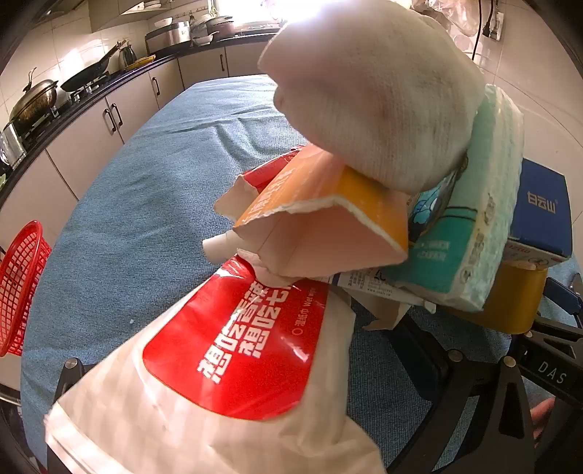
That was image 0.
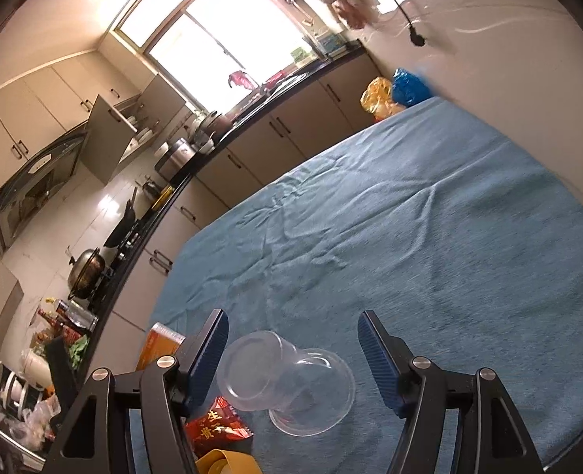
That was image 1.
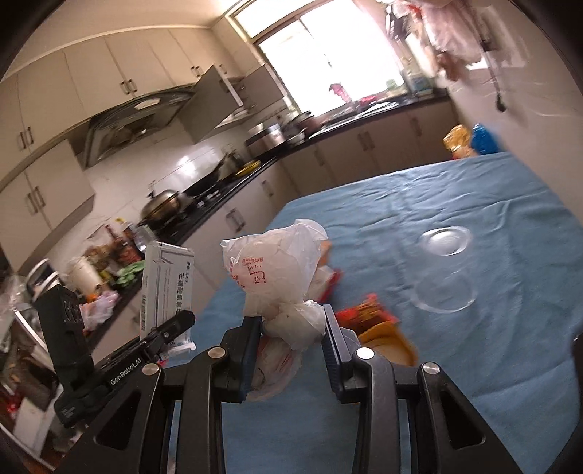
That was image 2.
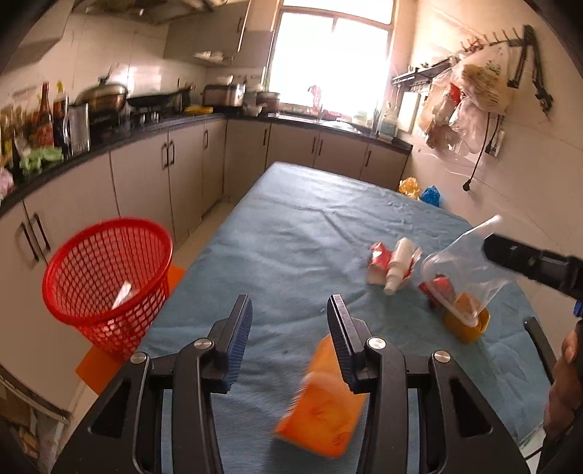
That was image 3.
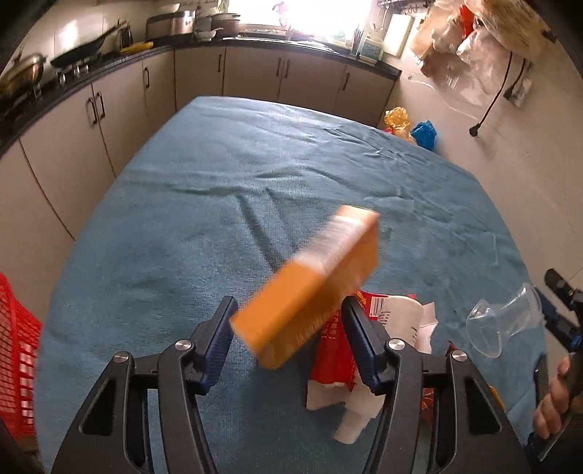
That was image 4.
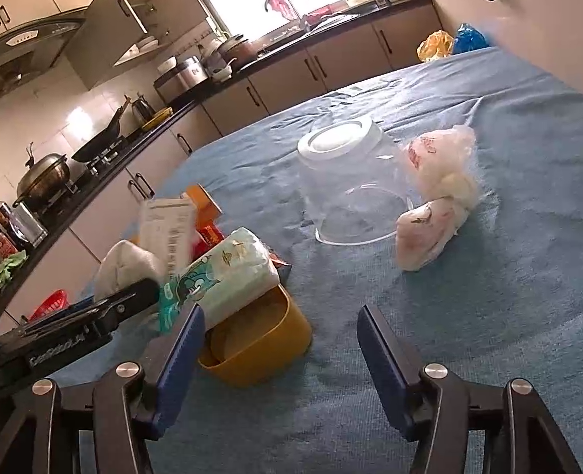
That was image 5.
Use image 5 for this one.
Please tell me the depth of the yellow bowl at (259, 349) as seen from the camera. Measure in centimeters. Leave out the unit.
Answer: 15.3
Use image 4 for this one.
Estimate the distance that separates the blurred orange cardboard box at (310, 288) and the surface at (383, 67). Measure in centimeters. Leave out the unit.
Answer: 172.5
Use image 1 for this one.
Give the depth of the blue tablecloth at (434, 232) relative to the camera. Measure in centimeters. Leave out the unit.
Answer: 18.4
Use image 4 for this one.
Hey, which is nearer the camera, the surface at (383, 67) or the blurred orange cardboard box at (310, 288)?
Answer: blurred orange cardboard box at (310, 288)
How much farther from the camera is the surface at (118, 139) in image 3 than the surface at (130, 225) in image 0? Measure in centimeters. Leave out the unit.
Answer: 43.6
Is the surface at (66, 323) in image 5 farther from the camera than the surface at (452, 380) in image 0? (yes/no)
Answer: Yes
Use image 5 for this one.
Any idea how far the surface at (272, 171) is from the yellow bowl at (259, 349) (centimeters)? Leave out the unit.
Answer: 27.1
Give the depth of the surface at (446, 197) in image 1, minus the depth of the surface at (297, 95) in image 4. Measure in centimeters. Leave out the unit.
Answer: -99.3
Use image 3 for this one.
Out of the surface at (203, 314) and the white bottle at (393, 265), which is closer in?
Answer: surface at (203, 314)
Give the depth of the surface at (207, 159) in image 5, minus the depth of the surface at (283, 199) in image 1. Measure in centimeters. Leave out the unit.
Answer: 17.4
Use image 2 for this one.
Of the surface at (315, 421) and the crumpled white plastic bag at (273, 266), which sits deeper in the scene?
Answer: surface at (315, 421)
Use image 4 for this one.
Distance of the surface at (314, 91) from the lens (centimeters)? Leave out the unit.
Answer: 116.5
